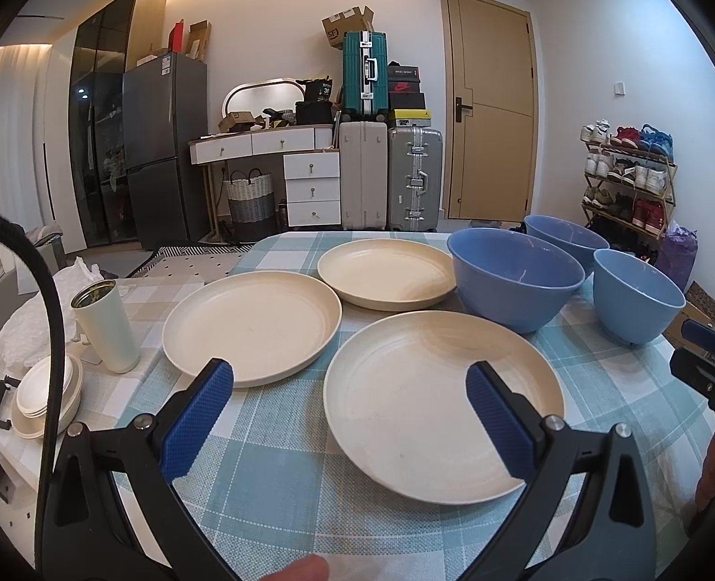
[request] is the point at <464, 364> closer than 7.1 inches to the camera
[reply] no
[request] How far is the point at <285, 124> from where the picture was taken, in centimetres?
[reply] ~188.4 centimetres
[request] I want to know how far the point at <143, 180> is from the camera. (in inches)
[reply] ~69.7 inches
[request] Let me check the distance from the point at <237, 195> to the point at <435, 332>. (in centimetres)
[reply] ~215.1 centimetres
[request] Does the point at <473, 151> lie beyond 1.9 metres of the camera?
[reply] yes
